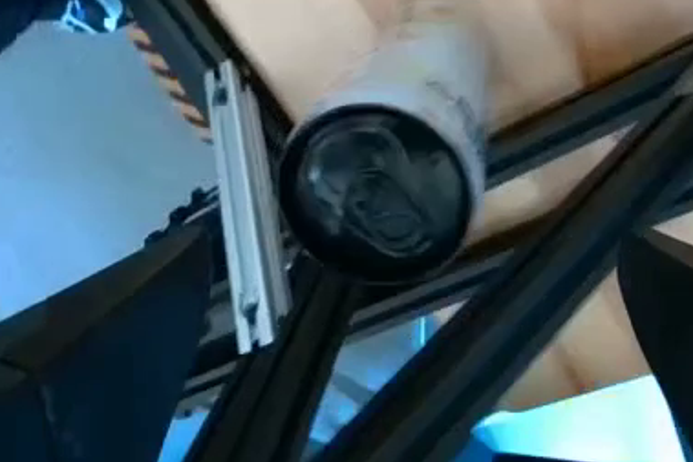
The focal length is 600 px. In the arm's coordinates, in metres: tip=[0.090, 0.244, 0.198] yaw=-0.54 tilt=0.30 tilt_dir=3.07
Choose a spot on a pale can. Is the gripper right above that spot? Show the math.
Pale can: pixel (383, 176)
Spot straight below the gripper: (459, 131)
Offset right in the image ≈ -0.018 m
Offset up in the image ≈ -0.013 m
Image right, in the arm's axes = (cos(yaw), sin(yaw)) = (cos(-0.54), sin(-0.54)) = (0.858, -0.514)
Image up, in the arm's axes = (-sin(yaw), cos(yaw)) = (0.514, 0.858)
Move = offset right × image right + offset up × image up = -0.018 × (0.858, -0.514) + (-0.013) × (0.514, 0.858) = (-0.022, -0.002) m
Target = tip + move = (0.090, 0.244) + (-0.022, -0.002) = (0.068, 0.242) m
Distance to move = √((-0.022)² + (-0.002)²) = 0.022 m
Lined up (within 0.02 m)? 0.022 ≥ 0.02, so no
